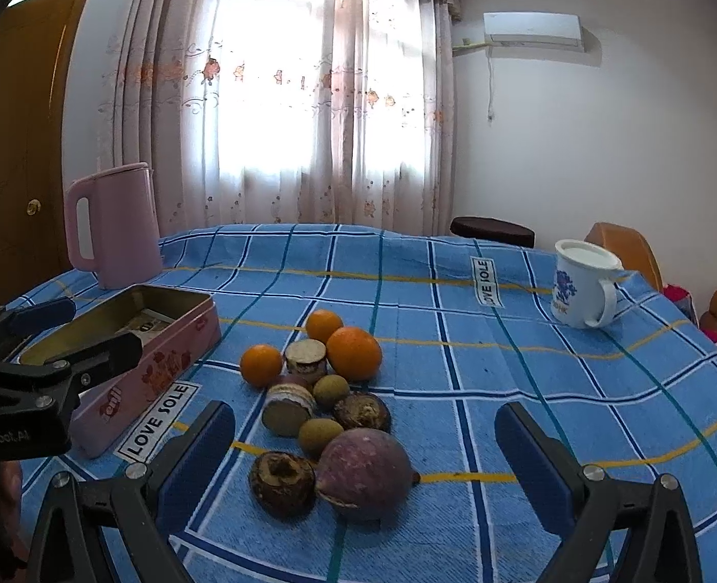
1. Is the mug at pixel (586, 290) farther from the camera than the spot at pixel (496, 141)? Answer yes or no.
No
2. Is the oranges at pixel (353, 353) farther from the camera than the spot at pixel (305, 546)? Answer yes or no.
Yes
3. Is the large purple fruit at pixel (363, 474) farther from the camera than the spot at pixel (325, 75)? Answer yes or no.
No
